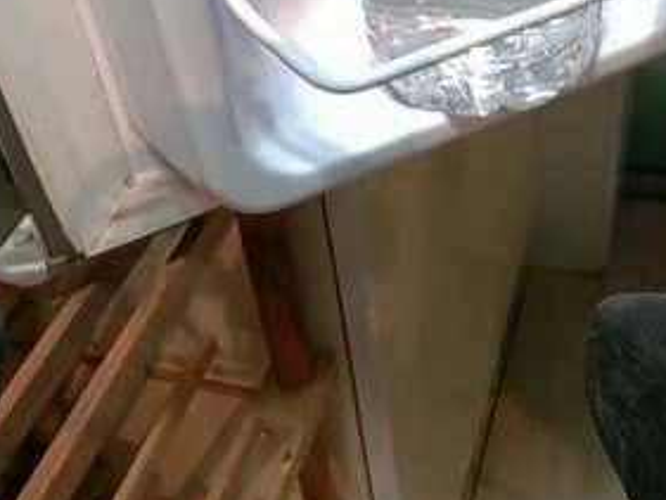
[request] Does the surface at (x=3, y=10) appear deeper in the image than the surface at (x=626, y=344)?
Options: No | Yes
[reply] Yes
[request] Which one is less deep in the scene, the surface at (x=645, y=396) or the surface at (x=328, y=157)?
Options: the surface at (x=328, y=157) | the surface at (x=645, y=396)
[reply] the surface at (x=645, y=396)
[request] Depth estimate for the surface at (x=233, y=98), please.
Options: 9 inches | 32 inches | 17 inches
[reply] 9 inches
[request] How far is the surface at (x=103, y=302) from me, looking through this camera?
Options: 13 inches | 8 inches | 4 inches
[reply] 13 inches
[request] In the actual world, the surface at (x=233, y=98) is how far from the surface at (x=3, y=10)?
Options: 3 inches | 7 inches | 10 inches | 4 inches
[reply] 3 inches
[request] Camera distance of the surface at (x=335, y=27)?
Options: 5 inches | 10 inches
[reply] 10 inches
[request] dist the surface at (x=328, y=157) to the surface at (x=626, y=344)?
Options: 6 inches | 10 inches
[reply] 6 inches
